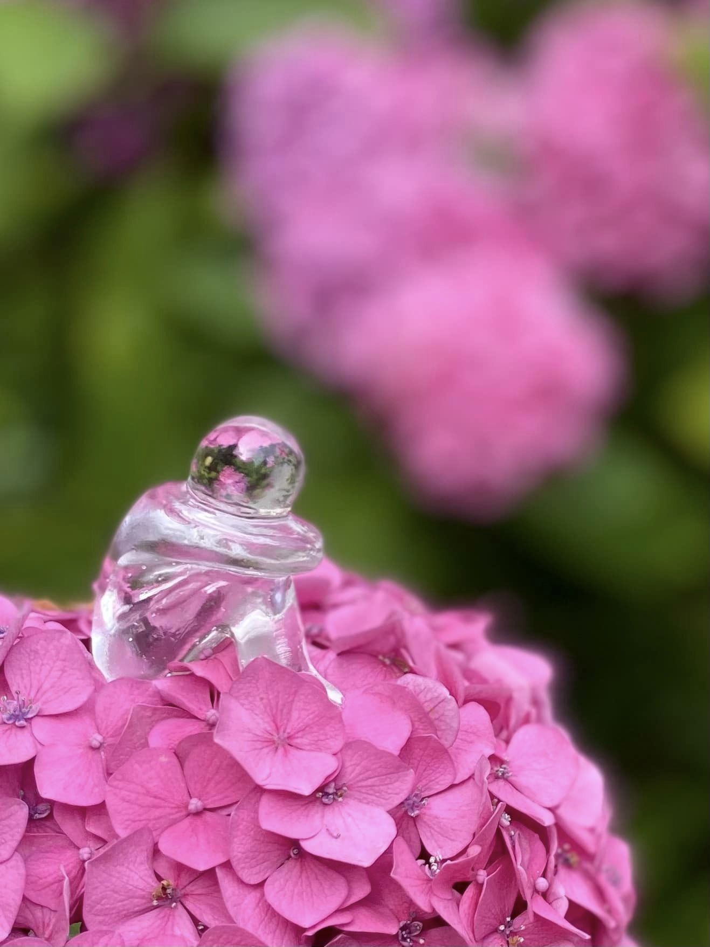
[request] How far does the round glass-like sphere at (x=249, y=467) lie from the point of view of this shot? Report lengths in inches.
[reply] Roughly 14.5 in
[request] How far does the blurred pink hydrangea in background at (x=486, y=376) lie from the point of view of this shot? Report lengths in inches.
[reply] Roughly 27.9 in
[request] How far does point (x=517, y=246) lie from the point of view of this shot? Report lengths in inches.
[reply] Roughly 29.7 in
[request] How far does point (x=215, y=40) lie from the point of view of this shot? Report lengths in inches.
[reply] Roughly 35.4 in
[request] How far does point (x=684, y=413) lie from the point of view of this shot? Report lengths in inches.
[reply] Roughly 30.1 in
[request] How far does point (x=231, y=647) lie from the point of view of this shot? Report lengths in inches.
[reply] Roughly 14.8 in
